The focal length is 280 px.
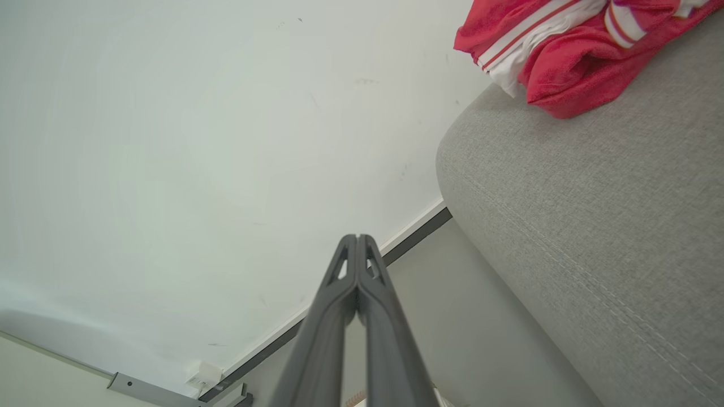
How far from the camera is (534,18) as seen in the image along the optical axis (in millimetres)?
225

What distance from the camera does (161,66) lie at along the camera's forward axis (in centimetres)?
51.3

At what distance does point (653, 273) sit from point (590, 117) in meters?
0.14

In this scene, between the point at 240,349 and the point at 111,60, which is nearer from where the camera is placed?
the point at 111,60

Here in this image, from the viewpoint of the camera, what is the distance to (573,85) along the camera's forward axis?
20.8cm

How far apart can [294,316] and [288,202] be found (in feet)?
1.35

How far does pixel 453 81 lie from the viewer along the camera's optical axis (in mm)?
597

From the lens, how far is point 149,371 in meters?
0.96

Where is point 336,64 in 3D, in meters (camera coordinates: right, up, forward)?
(-0.048, 0.325, 0.551)

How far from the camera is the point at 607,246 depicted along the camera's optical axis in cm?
17.9

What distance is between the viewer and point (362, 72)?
565 millimetres

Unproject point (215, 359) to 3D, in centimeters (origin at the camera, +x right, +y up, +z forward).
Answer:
(-51.5, -47.8, 96.8)

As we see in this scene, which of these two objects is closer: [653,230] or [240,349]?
[653,230]

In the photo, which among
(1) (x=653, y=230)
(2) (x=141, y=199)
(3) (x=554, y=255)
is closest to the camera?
(1) (x=653, y=230)

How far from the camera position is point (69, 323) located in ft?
2.63

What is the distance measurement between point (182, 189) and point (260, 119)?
0.25 metres

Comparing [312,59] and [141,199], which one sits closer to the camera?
[312,59]

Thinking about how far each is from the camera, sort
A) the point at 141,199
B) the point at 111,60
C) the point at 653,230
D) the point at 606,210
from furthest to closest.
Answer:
the point at 141,199 → the point at 111,60 → the point at 606,210 → the point at 653,230

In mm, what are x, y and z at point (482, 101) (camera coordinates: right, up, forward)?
(166, 169, 371)

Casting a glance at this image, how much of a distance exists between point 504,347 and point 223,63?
75.2 centimetres

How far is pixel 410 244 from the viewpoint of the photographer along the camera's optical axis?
0.81 metres

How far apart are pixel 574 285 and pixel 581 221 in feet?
0.15

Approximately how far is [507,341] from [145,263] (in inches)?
34.86
